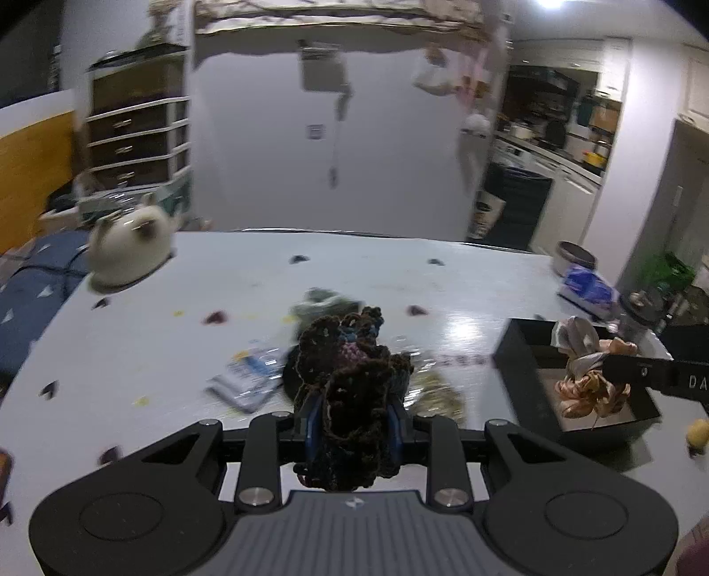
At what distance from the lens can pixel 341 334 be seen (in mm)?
148

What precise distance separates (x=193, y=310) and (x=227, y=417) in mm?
198

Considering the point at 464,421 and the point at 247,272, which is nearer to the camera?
the point at 464,421

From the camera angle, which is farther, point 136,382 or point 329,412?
point 136,382

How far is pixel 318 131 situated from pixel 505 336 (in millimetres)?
1015

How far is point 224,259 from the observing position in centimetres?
55.6

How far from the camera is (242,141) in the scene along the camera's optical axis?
1.038 meters

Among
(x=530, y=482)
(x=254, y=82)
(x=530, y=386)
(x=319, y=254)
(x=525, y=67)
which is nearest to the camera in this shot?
(x=530, y=482)

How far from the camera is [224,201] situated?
117.8cm

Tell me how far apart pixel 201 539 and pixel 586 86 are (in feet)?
11.334

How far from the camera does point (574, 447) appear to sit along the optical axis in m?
0.285

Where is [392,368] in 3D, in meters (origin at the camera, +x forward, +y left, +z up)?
(0.135, -0.016, -0.018)

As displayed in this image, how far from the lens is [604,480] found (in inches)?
2.10

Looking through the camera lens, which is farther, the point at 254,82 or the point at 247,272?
the point at 254,82

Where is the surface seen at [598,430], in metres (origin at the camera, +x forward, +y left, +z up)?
(0.267, -0.261, -0.113)

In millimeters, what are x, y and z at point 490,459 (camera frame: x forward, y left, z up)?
(84, -39, -39)

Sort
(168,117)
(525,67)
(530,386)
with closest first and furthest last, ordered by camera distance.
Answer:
(530,386) → (168,117) → (525,67)

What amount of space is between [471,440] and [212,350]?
369 millimetres

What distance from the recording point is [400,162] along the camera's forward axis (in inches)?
45.04

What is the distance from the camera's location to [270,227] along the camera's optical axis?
4.150 feet

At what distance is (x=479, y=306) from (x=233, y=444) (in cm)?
50.7

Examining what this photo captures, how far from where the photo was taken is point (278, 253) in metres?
0.588

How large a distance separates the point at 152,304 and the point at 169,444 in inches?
17.83
